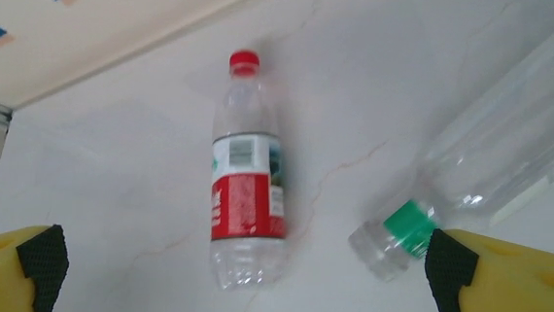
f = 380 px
Next, the distance between the green label near (x=410, y=225) and the red cap near (x=244, y=57). Give it in inches. Digits only. Answer: 9
teleop here, will the red cap fit between the pads at 0.7 inches open? Answer yes or no. Answer: No.
In this image, which is closer: the green label near (x=410, y=225) or the red cap? Answer: green label
